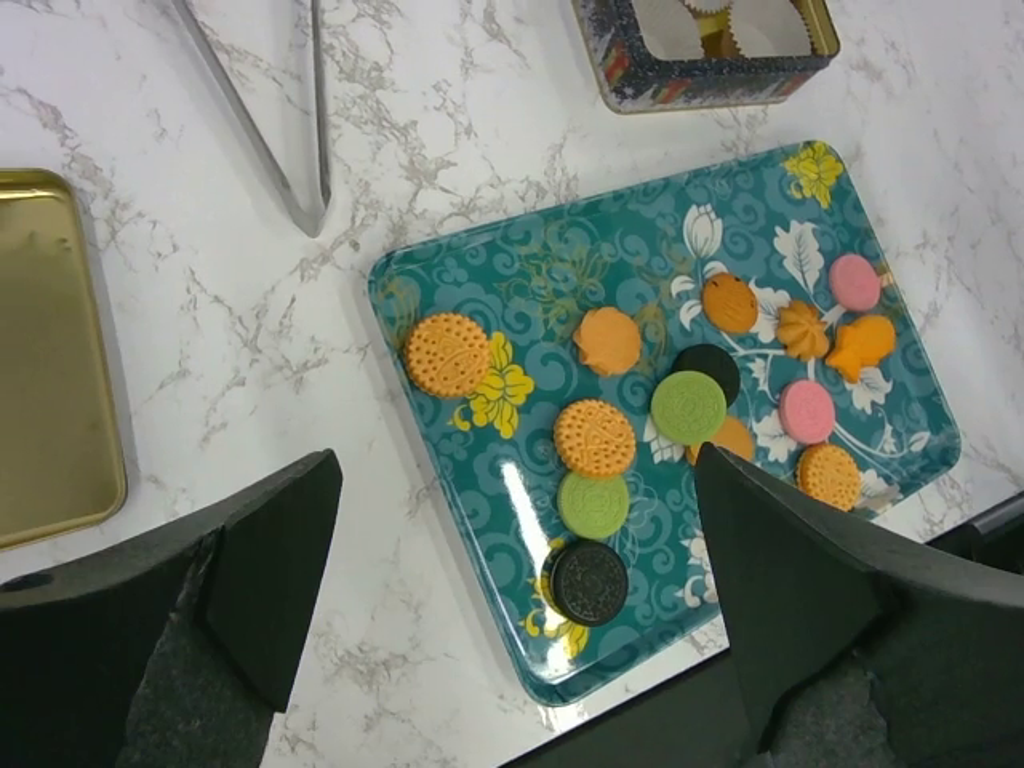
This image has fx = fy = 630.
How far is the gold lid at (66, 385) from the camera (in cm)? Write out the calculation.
Actual size ≈ 17.1 cm
Edge pixels: (66, 181), (66, 531)
Size in the image = 531 − 181 = 350 px
Depth = focal length × actual size / size in the image = 630 × 17.1 / 350 = 30.8 cm
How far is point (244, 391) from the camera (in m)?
0.324
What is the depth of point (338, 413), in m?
0.337
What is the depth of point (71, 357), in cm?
29.3
